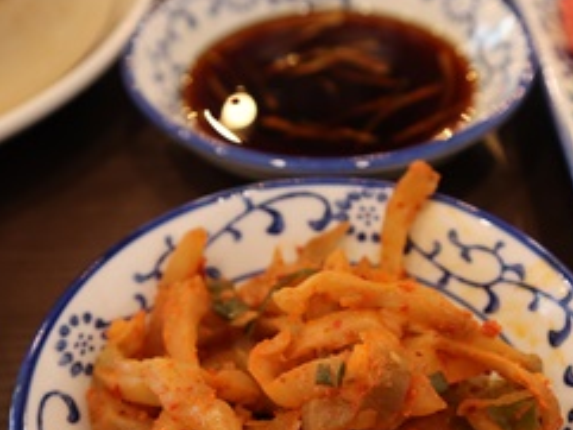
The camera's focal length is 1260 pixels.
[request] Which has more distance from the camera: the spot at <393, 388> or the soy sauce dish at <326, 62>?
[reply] the soy sauce dish at <326, 62>
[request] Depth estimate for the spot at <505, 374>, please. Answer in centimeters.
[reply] around 24.0 centimeters
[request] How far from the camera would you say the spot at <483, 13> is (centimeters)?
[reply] around 35.9 centimeters
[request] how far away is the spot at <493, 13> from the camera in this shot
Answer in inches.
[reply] around 14.0 inches
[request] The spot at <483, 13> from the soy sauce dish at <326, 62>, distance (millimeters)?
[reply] around 47 millimeters
